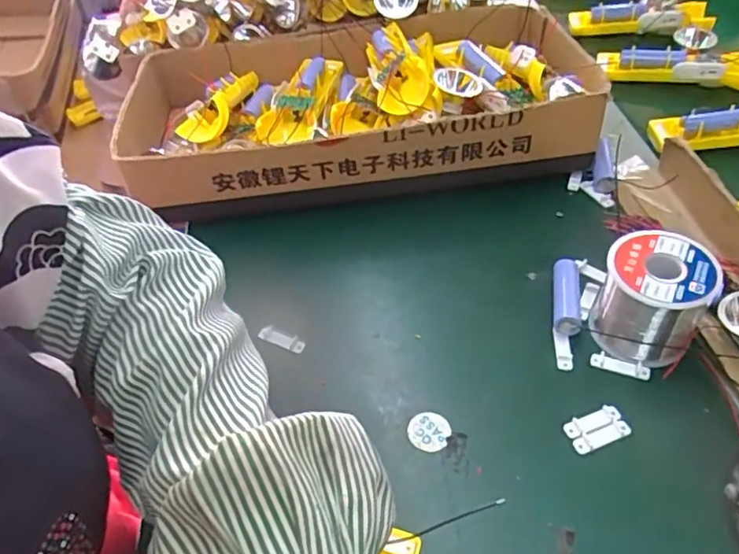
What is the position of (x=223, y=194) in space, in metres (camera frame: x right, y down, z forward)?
(-0.125, -0.071, 0.509)

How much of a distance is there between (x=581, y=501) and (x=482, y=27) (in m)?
0.493

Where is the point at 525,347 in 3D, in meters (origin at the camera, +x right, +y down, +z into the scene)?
(0.110, 0.050, 0.420)

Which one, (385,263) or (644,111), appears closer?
(385,263)

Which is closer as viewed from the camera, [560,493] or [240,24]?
[560,493]

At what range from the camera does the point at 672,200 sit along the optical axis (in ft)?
1.615

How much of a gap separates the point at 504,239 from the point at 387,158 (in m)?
0.119

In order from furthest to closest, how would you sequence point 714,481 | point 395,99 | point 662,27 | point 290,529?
point 662,27
point 395,99
point 714,481
point 290,529

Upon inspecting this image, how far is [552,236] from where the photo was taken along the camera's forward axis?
490 mm

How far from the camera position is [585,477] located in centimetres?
35.3

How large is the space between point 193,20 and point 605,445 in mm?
559

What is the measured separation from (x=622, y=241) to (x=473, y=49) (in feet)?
0.943

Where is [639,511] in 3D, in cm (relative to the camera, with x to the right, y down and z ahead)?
(15.3, 13.3, 33.8)

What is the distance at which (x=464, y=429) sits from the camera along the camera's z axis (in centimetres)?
38.1

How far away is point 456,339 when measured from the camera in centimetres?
43.2

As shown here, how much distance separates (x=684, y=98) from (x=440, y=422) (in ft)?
1.663

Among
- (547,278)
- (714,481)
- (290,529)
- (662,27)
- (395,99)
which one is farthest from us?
(662,27)

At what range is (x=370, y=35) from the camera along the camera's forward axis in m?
0.621

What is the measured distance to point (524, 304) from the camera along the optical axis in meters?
0.449

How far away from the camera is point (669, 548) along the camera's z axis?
12.73 inches

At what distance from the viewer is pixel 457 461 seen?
36.5 cm

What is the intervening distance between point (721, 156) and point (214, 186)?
0.499 m
